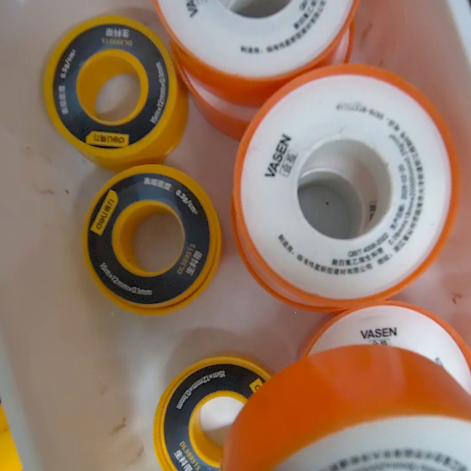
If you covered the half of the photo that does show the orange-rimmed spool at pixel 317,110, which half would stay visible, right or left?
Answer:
Left
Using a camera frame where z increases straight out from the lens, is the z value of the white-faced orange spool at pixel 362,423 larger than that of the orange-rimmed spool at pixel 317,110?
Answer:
No
